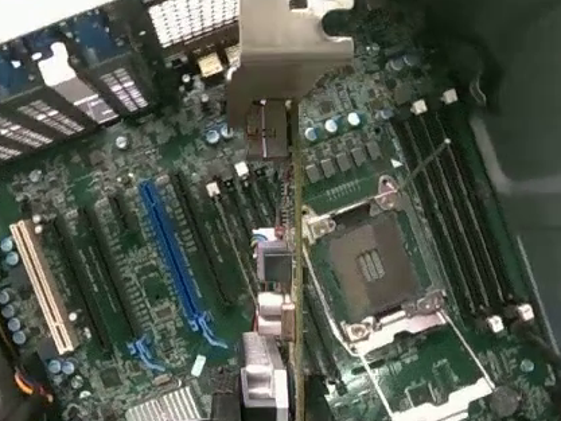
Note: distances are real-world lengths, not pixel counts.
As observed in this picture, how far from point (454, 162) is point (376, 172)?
2.02 inches

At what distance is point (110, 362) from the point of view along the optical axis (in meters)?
0.33

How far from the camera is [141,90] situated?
0.29 m

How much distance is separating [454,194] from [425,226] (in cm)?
2.8

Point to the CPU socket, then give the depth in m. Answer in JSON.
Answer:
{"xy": [371, 257], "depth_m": 0.349}

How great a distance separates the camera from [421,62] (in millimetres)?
355

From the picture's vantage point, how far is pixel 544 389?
360 millimetres

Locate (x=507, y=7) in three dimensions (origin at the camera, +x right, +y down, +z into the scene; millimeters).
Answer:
(113, -102, 277)

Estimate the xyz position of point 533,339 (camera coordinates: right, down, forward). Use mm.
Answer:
(164, 84, 353)

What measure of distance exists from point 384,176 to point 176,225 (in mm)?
137

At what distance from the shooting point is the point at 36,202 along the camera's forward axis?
32.8cm

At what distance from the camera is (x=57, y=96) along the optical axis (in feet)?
0.80

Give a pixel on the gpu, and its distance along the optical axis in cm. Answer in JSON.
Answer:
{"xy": [271, 131], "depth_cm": 13.3}

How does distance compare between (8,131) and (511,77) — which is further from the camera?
(511,77)

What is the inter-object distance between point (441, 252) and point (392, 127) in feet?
0.29

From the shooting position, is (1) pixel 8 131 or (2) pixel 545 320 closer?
(1) pixel 8 131

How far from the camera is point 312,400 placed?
0.427 feet

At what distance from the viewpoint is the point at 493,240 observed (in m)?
0.36

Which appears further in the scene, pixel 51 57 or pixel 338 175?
pixel 338 175
